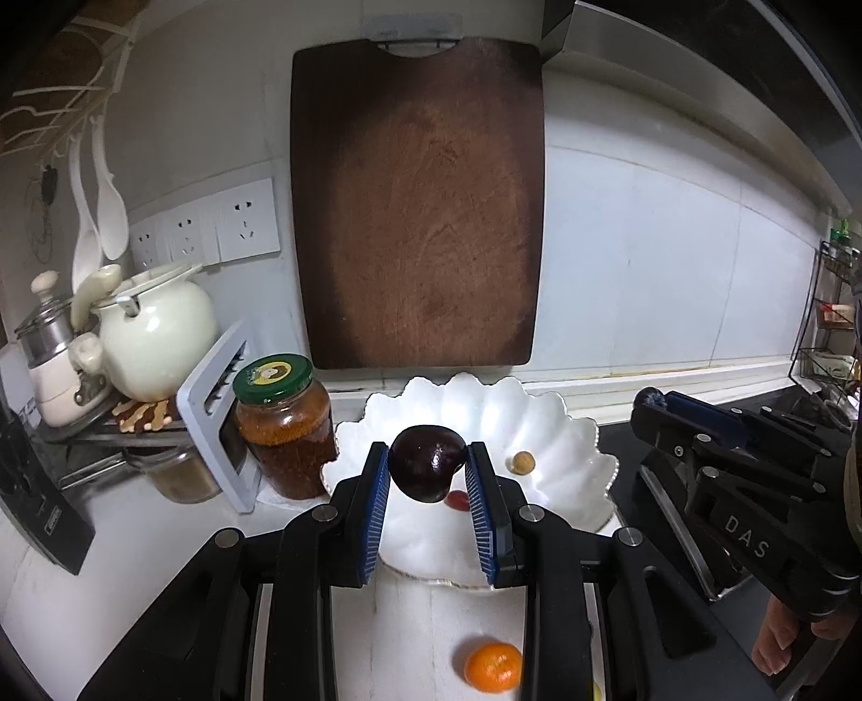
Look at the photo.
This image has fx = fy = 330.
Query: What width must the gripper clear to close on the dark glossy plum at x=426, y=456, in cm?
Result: For the dark glossy plum at x=426, y=456, the width is 2.4 cm.
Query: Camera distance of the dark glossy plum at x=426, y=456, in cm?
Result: The dark glossy plum at x=426, y=456 sits 11.0 cm from the camera.
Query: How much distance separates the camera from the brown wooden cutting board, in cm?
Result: The distance from the camera to the brown wooden cutting board is 28.8 cm.
